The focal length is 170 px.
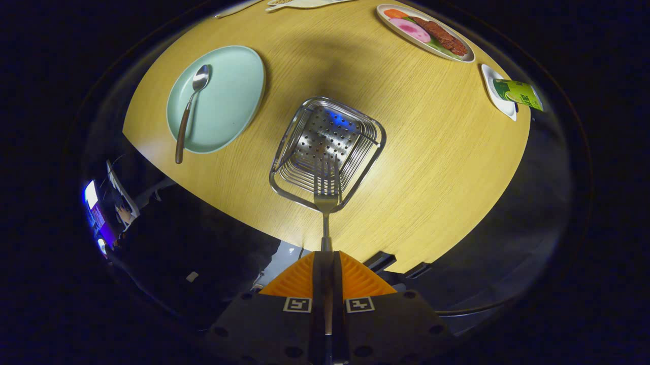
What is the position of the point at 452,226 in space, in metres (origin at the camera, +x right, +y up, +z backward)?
(0.267, -0.093, -0.282)

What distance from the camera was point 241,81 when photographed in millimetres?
166

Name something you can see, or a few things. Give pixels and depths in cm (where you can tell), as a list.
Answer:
- pale green plate (238, 96): 17.9 cm
- wire cutlery holder (355, 152)
- wooden table (431, 167): 22.9 cm

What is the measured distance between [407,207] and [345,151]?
15.2 cm

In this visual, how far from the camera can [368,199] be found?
258 millimetres

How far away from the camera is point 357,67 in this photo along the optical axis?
0.544 ft

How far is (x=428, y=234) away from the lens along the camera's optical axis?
29.2 cm

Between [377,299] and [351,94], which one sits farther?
[351,94]

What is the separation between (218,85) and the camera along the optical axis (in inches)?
6.47

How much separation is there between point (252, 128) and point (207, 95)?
12.1cm

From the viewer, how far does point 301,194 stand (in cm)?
25.9

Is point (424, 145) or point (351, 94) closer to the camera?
point (351, 94)

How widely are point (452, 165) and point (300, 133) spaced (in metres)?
0.25

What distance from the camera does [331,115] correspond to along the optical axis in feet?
0.63

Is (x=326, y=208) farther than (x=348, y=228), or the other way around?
(x=348, y=228)

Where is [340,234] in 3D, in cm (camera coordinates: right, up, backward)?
(2.0, -9.4, -29.0)

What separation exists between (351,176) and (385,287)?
0.577 feet

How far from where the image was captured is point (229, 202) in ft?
0.87
